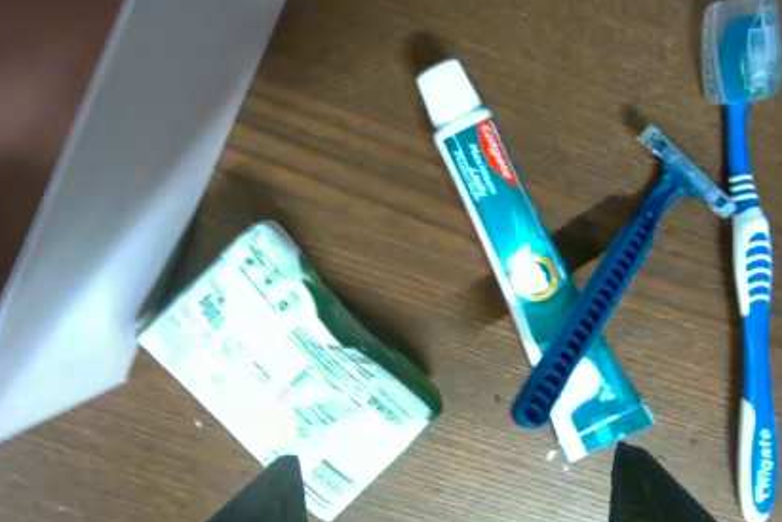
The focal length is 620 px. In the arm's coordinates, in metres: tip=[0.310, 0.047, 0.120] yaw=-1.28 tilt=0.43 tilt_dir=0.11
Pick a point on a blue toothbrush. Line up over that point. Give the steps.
Blue toothbrush: pixel (741, 25)
Going straight down, the gripper lands at: (409, 369)
Offset right in the picture ≈ 0.112 m
Offset up in the picture ≈ 0.116 m
Picture right, in the arm's axes = (cos(yaw), sin(yaw)) = (cos(-1.28), sin(-1.28)) = (0.287, -0.958)
Picture up, in the arm's axes = (-sin(yaw), cos(yaw)) = (0.958, 0.287)
Move = offset right * picture right + offset up * picture up = 0.112 * (0.287, -0.958) + 0.116 * (0.958, 0.287) = (0.143, -0.074) m
Goal = tip + move = (0.310, 0.047) + (0.143, -0.074) = (0.453, -0.027) m
Length of the move = sqrt(0.143^2 + (-0.074)^2) = 0.161 m
Lined up already (within 0.02 m)? 0.161 >= 0.02, so no
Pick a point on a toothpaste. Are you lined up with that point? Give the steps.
Toothpaste: pixel (602, 414)
Going straight down, the gripper lands at: (409, 369)
Offset right in the picture ≈ 0.070 m
Offset up in the picture ≈ -0.020 m
Picture right, in the arm's axes = (cos(yaw), sin(yaw)) = (cos(-1.28), sin(-1.28)) = (0.287, -0.958)
Picture up, in the arm's axes = (-sin(yaw), cos(yaw)) = (0.958, 0.287)
Move = offset right * picture right + offset up * picture up = 0.070 * (0.287, -0.958) + (-0.020) * (0.958, 0.287) = (0.001, -0.073) m
Goal = tip + move = (0.310, 0.047) + (0.001, -0.073) = (0.311, -0.026) m
Length of the move = sqrt(0.001^2 + (-0.073)^2) = 0.073 m
Lined up (within 0.02 m)? 0.073 >= 0.02, so no
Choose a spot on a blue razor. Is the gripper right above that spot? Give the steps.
Blue razor: pixel (682, 180)
Going straight down, the gripper lands at: (409, 369)
Offset right in the picture ≈ 0.098 m
Offset up in the picture ≈ 0.065 m
Picture right, in the arm's axes = (cos(yaw), sin(yaw)) = (cos(-1.28), sin(-1.28)) = (0.287, -0.958)
Picture up, in the arm's axes = (-sin(yaw), cos(yaw)) = (0.958, 0.287)
Move = offset right * picture right + offset up * picture up = 0.098 * (0.287, -0.958) + 0.065 * (0.958, 0.287) = (0.090, -0.075) m
Goal = tip + move = (0.310, 0.047) + (0.090, -0.075) = (0.400, -0.028) m
Length of the move = sqrt(0.090^2 + (-0.075)^2) = 0.117 m
Lined up (within 0.02 m)? 0.117 >= 0.02, so no
